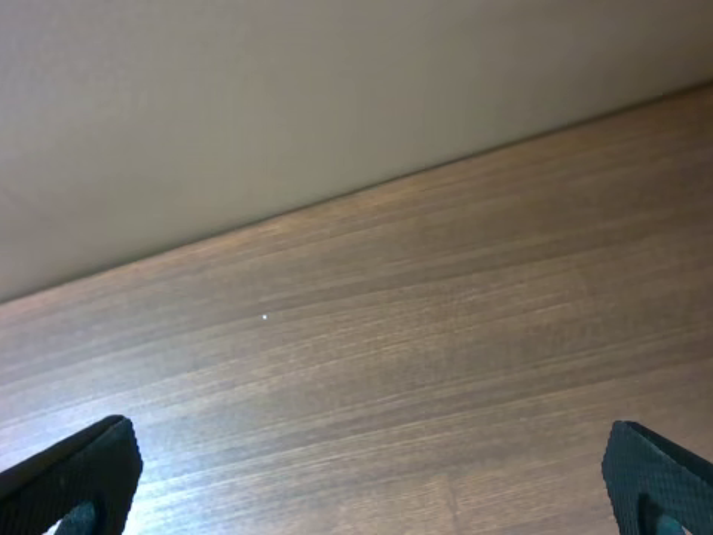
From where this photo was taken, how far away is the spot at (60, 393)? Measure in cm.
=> 49.1
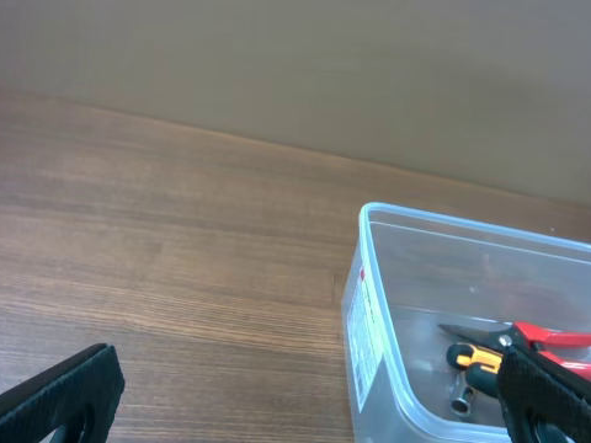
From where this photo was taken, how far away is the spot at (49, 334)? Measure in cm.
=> 27.5
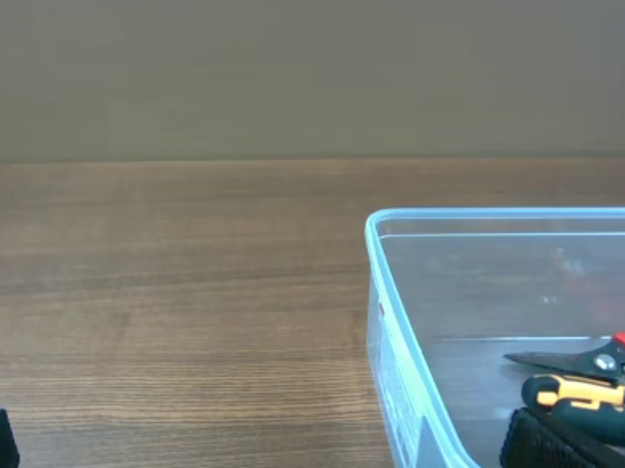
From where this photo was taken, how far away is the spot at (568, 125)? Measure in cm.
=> 65.5
